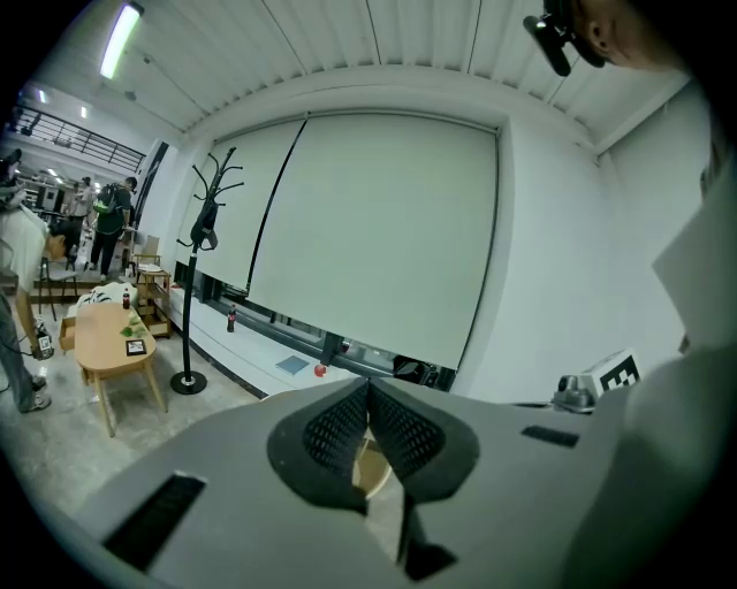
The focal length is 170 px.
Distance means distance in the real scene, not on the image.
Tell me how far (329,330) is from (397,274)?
1.978ft

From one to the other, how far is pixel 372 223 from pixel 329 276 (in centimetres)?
46.4

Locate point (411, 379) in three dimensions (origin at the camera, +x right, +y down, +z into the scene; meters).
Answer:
(0.268, 0.535, 1.019)

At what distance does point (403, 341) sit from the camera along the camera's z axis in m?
1.095

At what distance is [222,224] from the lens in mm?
1392

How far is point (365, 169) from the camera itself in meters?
1.129

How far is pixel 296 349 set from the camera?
53.79 inches

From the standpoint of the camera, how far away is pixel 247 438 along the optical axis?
43mm

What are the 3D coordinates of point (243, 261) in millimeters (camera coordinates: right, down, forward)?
(-1114, -292, 1339)

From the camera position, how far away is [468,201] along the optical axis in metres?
1.009

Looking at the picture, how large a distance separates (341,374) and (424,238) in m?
1.030

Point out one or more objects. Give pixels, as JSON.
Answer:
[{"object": "table", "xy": [372, 469]}]

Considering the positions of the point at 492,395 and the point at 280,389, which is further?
the point at 280,389

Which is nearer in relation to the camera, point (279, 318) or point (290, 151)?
point (290, 151)

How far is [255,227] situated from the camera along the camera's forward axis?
1.312 meters

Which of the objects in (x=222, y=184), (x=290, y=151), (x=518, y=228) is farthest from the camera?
(x=222, y=184)

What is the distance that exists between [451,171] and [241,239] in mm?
1822

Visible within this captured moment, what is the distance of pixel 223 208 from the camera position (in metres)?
1.392
